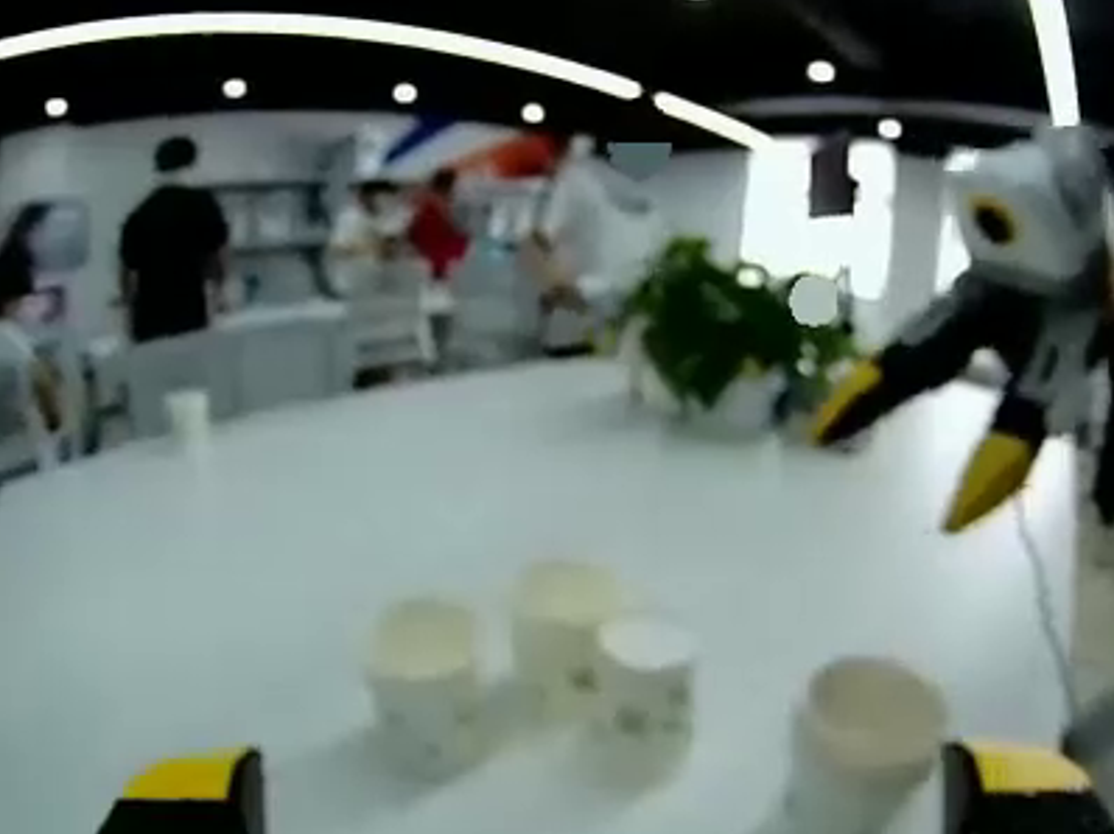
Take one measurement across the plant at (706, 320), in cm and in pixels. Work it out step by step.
Real size: about 27.7 cm
Edge pixels: (644, 278), (792, 380)
Size in the image = sqrt((792 - 644)^2 + (380 - 278)^2) = 180 px
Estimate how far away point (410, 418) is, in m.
0.960
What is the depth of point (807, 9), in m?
2.586
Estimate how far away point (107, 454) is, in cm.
76.8
